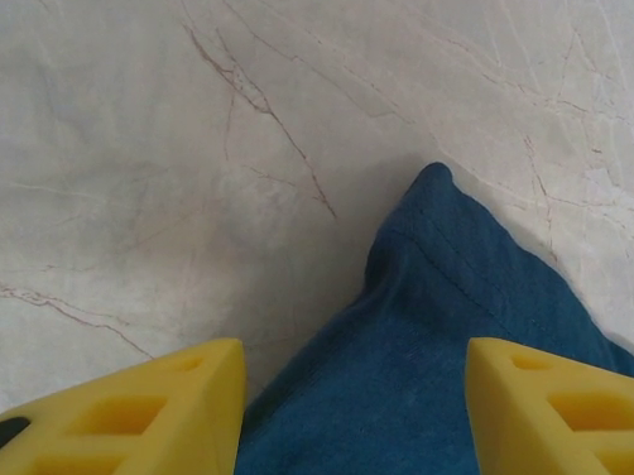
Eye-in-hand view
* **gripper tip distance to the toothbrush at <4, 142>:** Not in view
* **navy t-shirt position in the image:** <435, 289>
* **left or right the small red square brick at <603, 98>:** Small red square brick not found
